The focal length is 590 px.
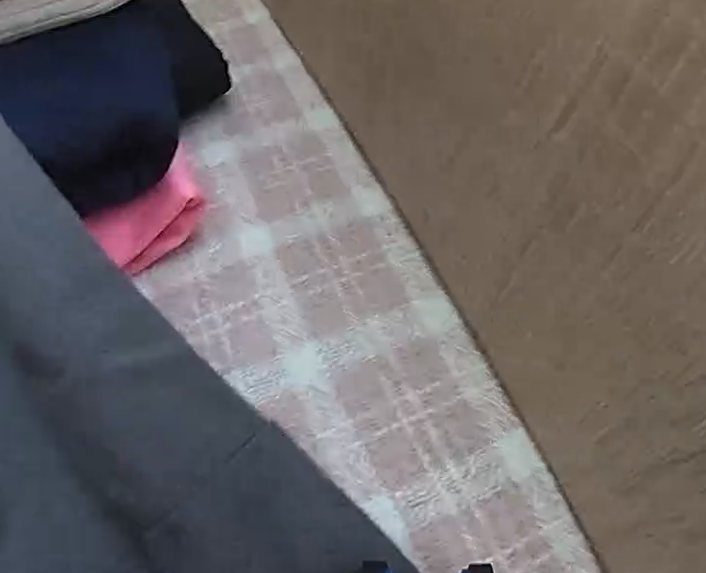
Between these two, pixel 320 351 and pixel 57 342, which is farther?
pixel 320 351

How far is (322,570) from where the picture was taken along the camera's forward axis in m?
0.095

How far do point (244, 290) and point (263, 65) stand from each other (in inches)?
4.81

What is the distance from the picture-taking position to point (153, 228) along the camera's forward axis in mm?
163

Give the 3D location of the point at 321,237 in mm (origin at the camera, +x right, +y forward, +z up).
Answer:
(-9, 172, 15)

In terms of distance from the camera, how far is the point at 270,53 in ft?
0.799

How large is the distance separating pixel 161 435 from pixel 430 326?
75 mm

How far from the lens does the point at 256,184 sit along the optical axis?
0.188m

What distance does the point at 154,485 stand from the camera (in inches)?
3.98

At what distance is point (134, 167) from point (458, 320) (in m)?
0.099

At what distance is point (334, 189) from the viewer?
0.608 feet

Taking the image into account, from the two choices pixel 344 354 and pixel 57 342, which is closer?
pixel 57 342

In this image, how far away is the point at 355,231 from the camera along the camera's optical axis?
173mm

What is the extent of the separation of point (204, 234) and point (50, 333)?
0.240 feet

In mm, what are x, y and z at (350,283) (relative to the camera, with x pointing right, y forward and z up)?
(-1, 161, 1)

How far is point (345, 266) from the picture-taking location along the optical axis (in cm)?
16.5
